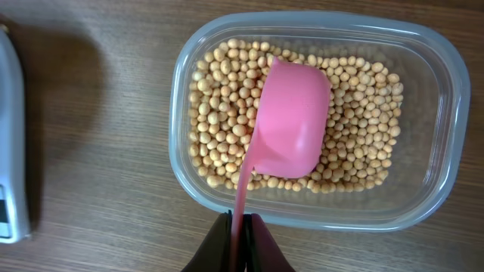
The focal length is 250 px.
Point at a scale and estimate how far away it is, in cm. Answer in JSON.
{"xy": [13, 216], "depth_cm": 22.1}
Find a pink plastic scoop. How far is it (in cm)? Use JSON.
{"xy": [283, 153], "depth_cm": 13.3}
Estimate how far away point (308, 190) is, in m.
0.166
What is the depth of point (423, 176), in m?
0.141
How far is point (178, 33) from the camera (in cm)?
21.0
